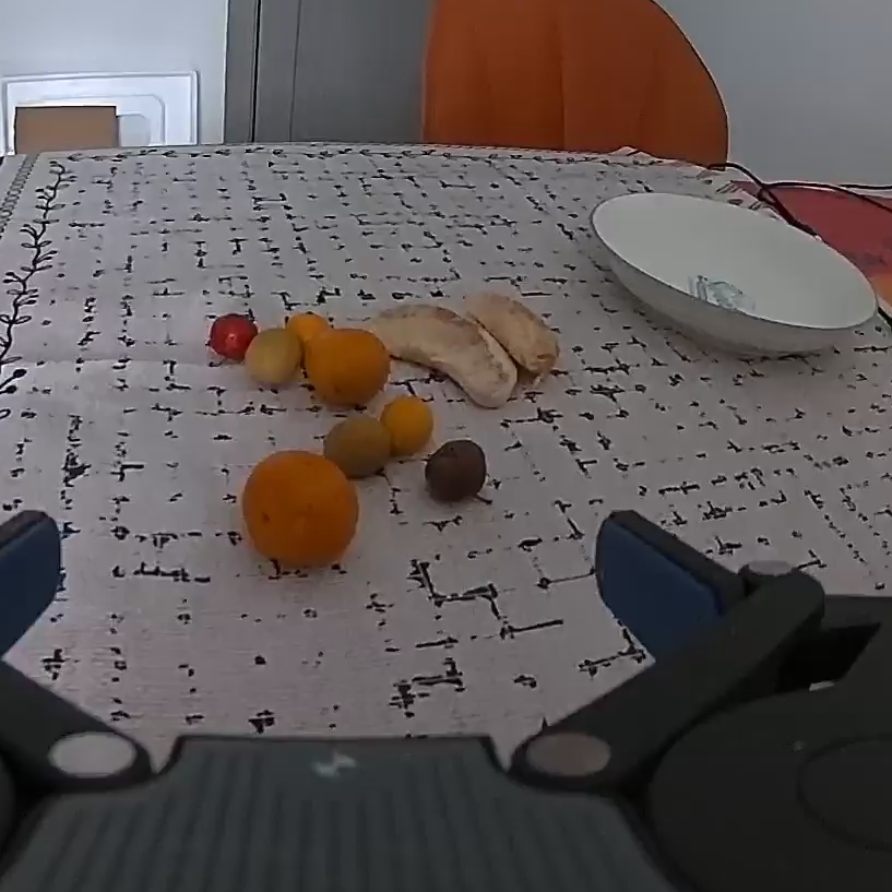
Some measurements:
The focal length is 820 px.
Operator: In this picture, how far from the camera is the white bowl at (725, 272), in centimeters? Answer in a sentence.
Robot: The white bowl at (725, 272) appears at a camera distance of 53.7cm.
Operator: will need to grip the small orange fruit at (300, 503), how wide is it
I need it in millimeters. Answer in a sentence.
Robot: Edge to edge, the small orange fruit at (300, 503) spans 40mm.
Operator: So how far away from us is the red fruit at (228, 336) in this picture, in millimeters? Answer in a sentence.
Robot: The z-distance from the camera to the red fruit at (228, 336) is 399mm.
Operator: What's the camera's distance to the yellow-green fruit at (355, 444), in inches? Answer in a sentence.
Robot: Along the camera's viewing axis, the yellow-green fruit at (355, 444) is 13.0in out.
